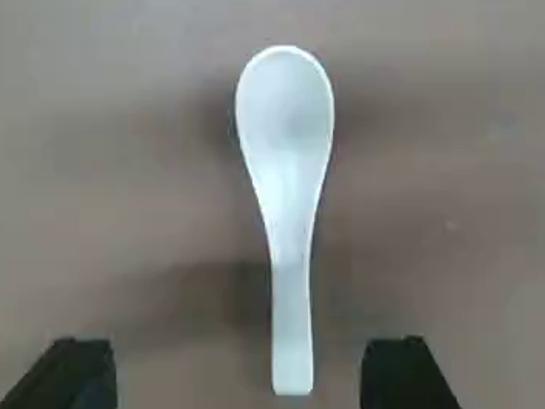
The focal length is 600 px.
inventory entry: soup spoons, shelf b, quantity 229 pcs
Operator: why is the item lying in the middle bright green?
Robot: it's not green, it's white.
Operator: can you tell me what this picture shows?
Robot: a white spoon lies on a plain brownish surface with its bowl toward the top, and two dark gripper fingers poke in at the bottom.
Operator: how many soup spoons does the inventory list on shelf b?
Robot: 229 pcs
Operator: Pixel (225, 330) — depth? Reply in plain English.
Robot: Pixel (225, 330) sits about 25 centimetres away.
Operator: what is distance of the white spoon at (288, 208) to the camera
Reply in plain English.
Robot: Approximately 23 centimetres.
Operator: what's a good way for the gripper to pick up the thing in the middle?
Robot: close the fingers gently on both sides of the narrow handle and lift it straight up.
